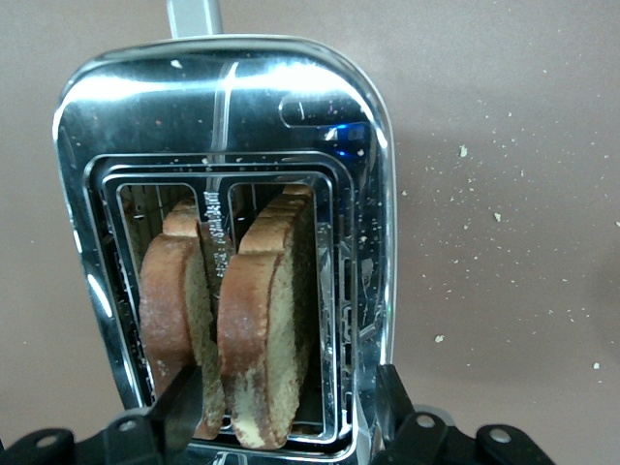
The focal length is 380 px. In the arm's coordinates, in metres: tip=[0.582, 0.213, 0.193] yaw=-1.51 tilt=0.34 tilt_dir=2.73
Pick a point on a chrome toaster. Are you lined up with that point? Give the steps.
Chrome toaster: pixel (368, 194)
Where the gripper would land: (289, 378)
Gap right in the image ~ 0.031 m
Gap up in the image ~ 0.079 m
Image right, in the arm's axes = (cos(yaw), sin(yaw)) = (cos(-1.51), sin(-1.51)) = (0.061, -0.998)
Image up, in the arm's axes = (-sin(yaw), cos(yaw)) = (0.998, 0.061)
Move = gap right * image right + gap up * image up = 0.031 * (0.061, -0.998) + 0.079 * (0.998, 0.061) = (0.081, -0.026) m
Goal = tip + move = (0.582, 0.213) + (0.081, -0.026) = (0.663, 0.187) m
Length of the move = sqrt(0.081**2 + (-0.026)**2) = 0.085 m
Lined up (within 0.02 m)? 0.085 >= 0.02, so no
